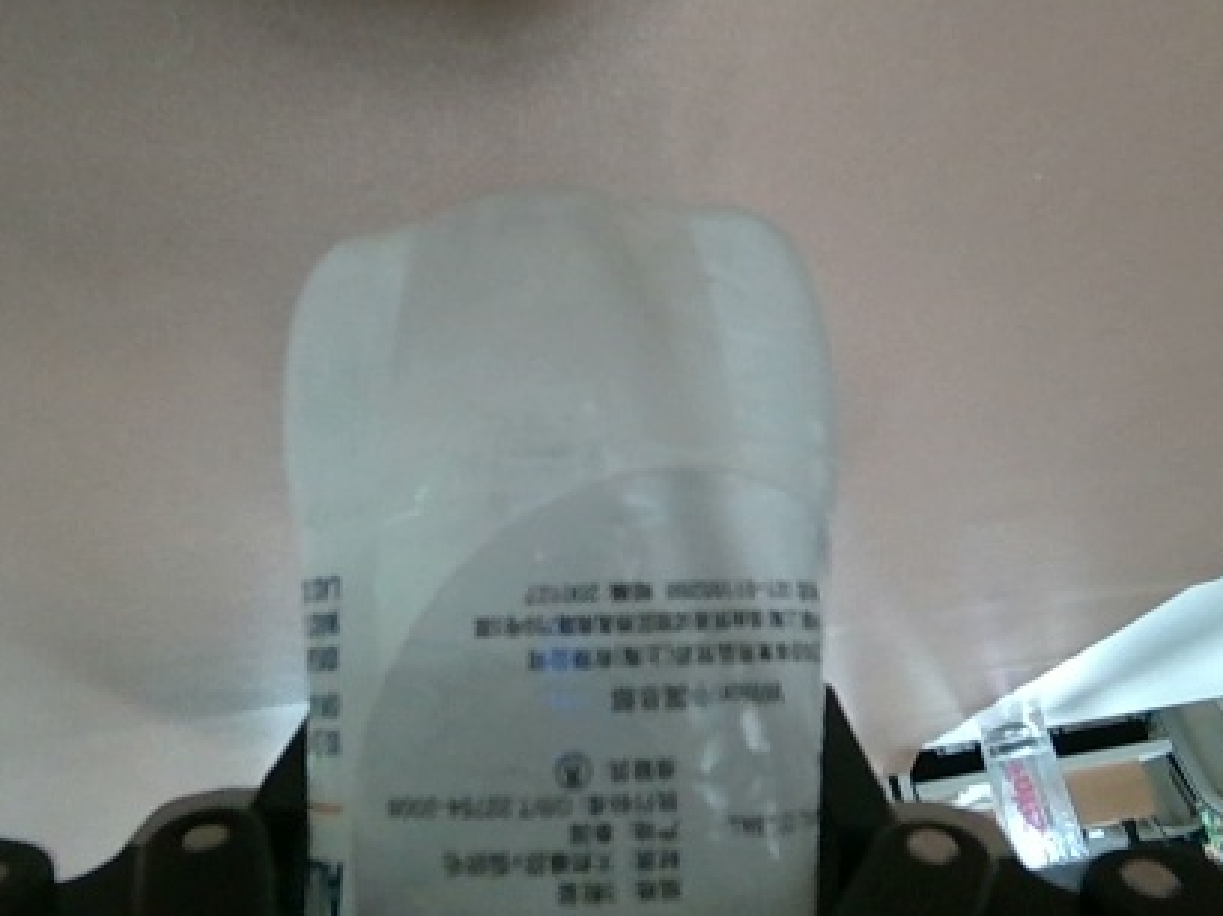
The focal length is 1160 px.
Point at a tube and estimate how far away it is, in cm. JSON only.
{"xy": [559, 565], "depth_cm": 11.0}
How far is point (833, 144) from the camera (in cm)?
22.8
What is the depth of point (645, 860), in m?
0.10
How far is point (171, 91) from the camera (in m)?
0.18
